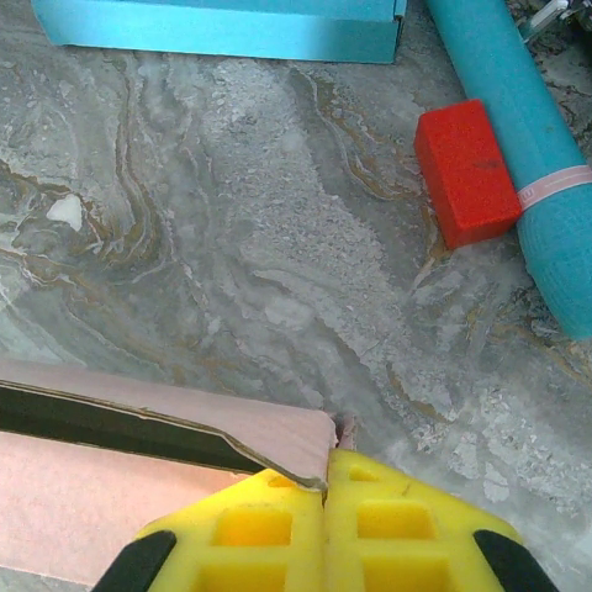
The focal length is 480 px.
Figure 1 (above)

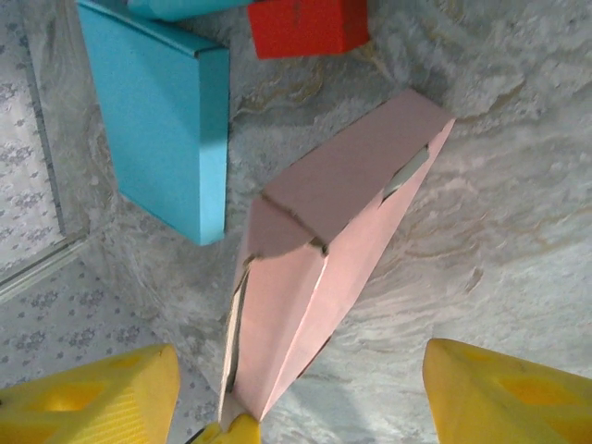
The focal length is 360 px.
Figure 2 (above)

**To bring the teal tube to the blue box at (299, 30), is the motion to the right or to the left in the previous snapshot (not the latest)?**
left

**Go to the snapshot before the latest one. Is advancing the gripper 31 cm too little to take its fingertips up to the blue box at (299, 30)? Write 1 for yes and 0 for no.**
0

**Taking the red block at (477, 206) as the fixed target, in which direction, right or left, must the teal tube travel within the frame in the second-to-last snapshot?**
left

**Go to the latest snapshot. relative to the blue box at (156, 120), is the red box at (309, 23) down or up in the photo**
up

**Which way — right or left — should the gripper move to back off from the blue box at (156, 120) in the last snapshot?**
right

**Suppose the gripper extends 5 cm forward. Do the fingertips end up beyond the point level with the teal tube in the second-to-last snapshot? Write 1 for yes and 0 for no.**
0

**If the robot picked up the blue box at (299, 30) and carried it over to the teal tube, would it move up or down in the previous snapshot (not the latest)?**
down

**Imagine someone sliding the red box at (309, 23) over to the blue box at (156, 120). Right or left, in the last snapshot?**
left

